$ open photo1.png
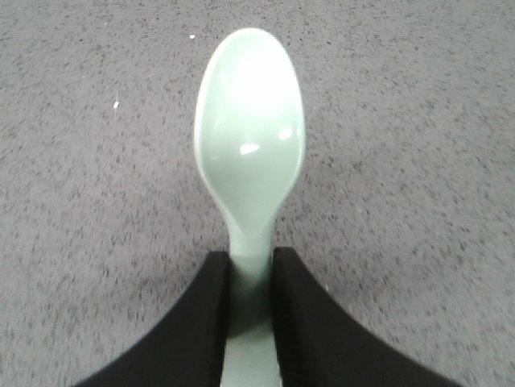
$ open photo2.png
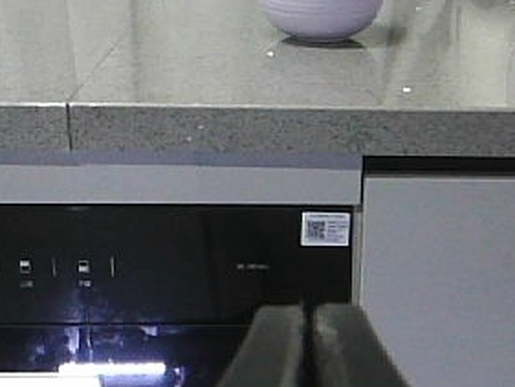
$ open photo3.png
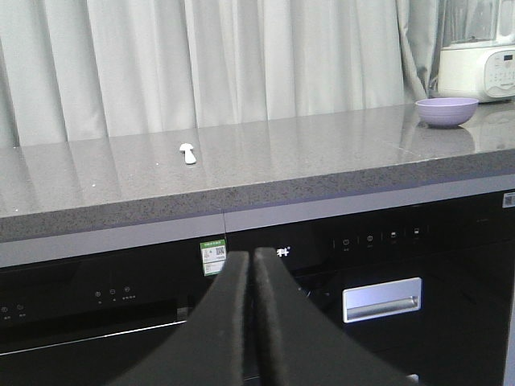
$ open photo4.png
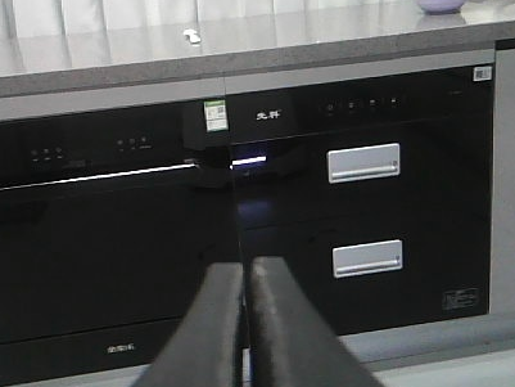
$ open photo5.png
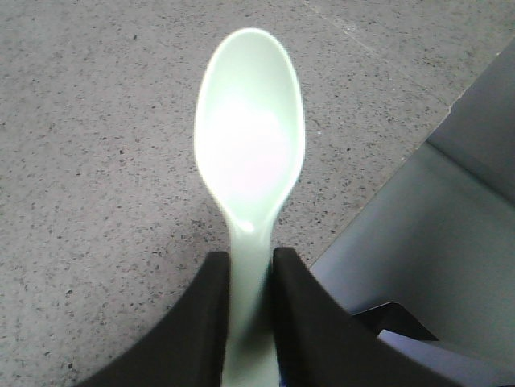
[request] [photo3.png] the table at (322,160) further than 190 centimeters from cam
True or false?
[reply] false
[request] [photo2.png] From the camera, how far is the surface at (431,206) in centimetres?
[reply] 73.3
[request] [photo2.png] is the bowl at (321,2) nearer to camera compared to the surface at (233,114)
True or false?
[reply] false
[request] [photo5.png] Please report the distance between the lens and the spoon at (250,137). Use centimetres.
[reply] 11.8
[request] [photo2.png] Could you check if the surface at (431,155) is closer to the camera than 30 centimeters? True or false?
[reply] false
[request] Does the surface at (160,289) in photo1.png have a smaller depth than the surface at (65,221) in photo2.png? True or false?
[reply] true
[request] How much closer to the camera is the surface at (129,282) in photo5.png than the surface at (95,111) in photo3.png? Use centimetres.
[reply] 95.6
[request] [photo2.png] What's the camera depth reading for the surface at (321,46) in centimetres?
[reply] 87.9
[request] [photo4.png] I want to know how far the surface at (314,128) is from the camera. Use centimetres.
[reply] 137.6
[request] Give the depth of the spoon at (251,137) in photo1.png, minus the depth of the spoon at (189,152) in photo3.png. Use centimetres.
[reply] -77.8
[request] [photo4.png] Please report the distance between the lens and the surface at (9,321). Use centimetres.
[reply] 142.2
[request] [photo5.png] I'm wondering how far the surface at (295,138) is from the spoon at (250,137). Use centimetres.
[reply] 1.3
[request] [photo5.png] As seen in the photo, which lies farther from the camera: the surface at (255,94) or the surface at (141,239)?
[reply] surface at (141,239)
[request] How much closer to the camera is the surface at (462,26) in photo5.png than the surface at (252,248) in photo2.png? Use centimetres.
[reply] 35.3
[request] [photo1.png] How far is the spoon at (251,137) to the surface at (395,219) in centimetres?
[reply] 20.6
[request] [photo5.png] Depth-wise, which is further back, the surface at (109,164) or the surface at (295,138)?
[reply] surface at (109,164)
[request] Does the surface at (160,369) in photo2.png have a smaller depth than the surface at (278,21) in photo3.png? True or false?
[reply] true
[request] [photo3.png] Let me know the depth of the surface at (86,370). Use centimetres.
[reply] 71.2
